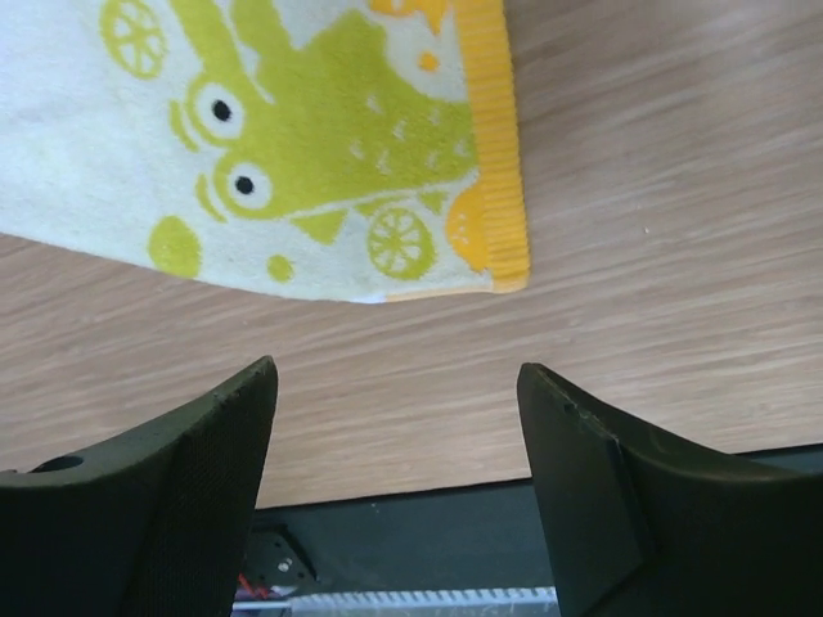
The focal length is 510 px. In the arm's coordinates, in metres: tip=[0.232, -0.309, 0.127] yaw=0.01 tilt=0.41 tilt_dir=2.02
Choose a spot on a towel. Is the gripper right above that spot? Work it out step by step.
Towel: at (296, 148)
Going straight down, the gripper lands at: (444, 240)
Error right in the picture: about -0.071 m
Error up in the picture: about 0.041 m
Picture right, in the arm's axes = (cos(yaw), sin(yaw)) = (cos(0.01), sin(0.01)) = (1.000, 0.010)
Picture up, in the arm's axes = (-sin(yaw), cos(yaw)) = (-0.010, 1.000)
Move = error right * picture right + error up * picture up = -0.071 * (1.000, 0.010) + 0.041 * (-0.010, 1.000) = (-0.071, 0.040) m
New position = tip + move = (0.232, -0.309) + (-0.071, 0.040) = (0.161, -0.269) m
Length of the move = sqrt((-0.071)^2 + 0.040^2) = 0.081 m
Lined up (within 0.02 m)? 0.081 >= 0.02, so no
